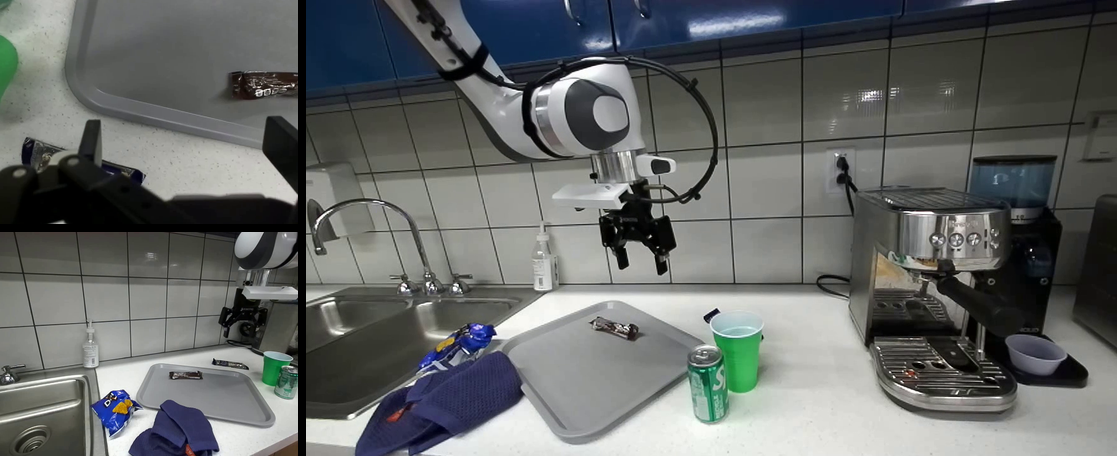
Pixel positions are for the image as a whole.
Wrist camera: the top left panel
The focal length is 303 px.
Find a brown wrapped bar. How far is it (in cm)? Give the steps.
Pixel: (295, 85)
Opposite edges: (295, 72), (295, 96)
Size in the image = 96 - 72 = 24 px
Actual size ≈ 2.7 cm
Distance = focal length × actual size / size in the image = 303 × 2.7 / 24 = 34.1 cm
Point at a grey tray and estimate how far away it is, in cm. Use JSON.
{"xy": [190, 24], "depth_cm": 32.9}
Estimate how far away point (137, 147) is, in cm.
39.9
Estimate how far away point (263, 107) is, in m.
0.37
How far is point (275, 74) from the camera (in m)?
0.34
